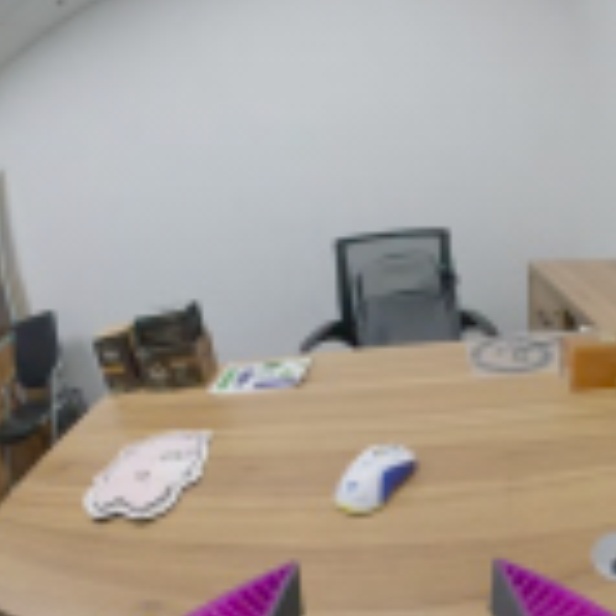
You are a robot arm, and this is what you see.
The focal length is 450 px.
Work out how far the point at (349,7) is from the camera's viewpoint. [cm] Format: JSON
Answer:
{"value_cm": 175}
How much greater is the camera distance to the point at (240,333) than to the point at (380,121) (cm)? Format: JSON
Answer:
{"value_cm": 40}
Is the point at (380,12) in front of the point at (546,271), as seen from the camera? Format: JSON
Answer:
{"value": false}
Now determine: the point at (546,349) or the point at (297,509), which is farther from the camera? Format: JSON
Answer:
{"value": "point at (546,349)"}
